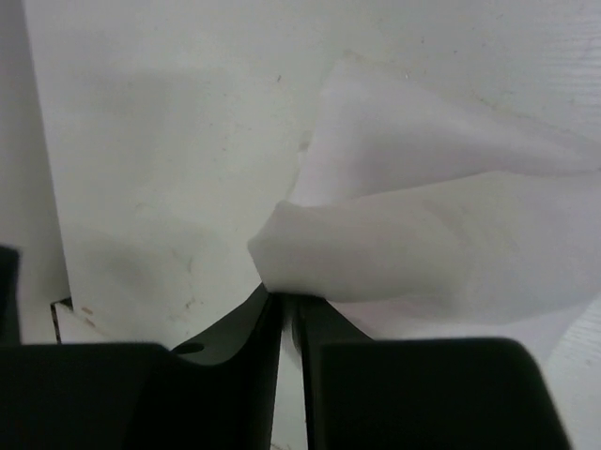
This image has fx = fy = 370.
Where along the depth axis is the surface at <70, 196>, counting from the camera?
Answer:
Approx. 49.2 centimeters
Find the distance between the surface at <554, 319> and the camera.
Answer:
Approx. 19.5 centimeters
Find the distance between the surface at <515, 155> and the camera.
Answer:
Approx. 19.2 centimeters
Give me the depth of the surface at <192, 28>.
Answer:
Approx. 30.1 centimeters
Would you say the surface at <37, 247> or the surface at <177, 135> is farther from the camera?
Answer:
The surface at <37, 247>
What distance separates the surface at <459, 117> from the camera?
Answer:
Approx. 20.3 centimeters
